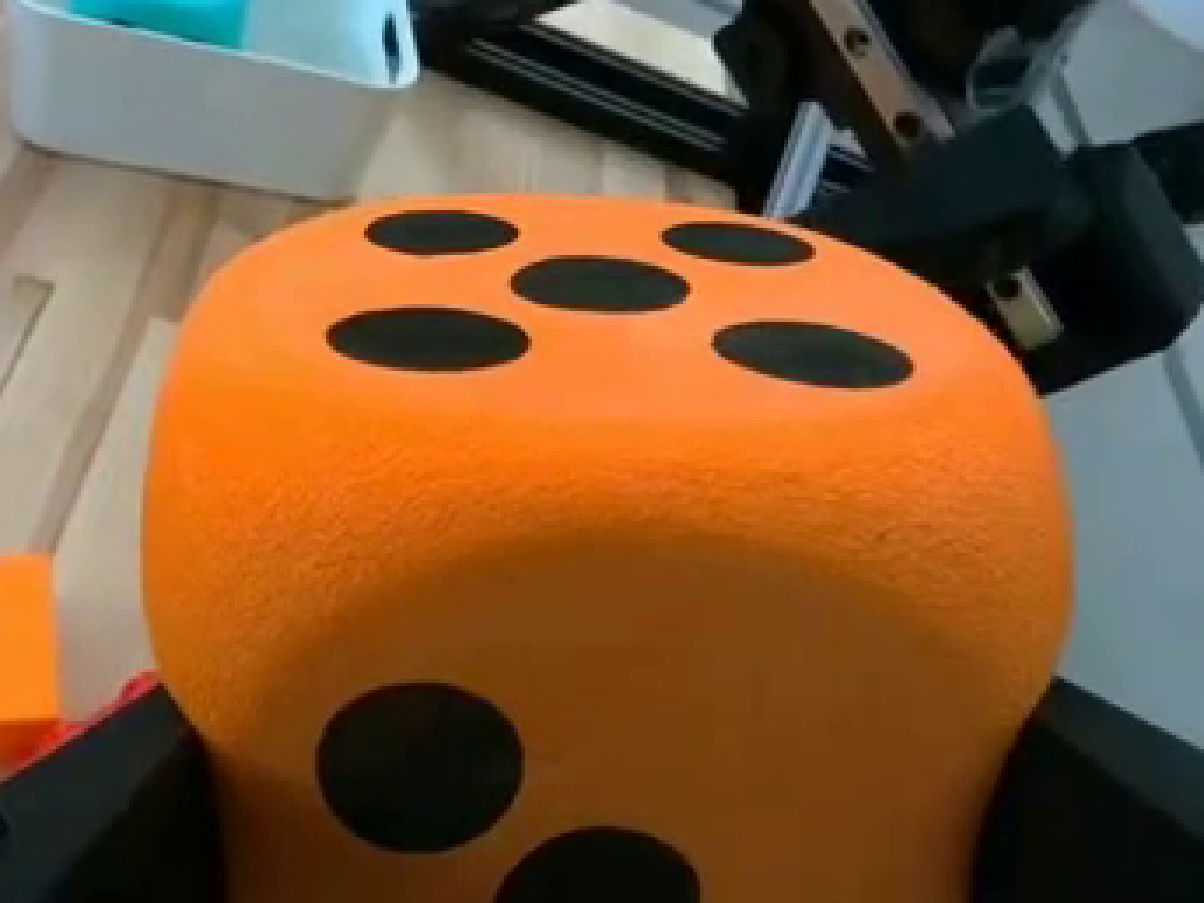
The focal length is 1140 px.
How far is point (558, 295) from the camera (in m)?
0.102
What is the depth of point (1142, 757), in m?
0.079
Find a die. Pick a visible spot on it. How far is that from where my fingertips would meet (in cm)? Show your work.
Where the fingertips would meet: at (577, 696), depth ~ 11.0 cm
Die: at (607, 509), depth ~ 7.7 cm
Ahead = object depth - fingertip depth = 7.7 - 11.0 = -3.3 cm
Right of the fingertips ~ -0.1 cm
Down from the fingertips ~ -1.8 cm
Total distance = sqrt(ahead**2 + right**2 + down**2) = sqrt((-3.3)**2 + (-0.1)**2 + (-1.8)**2) = 3.8 cm
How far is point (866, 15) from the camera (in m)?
0.231
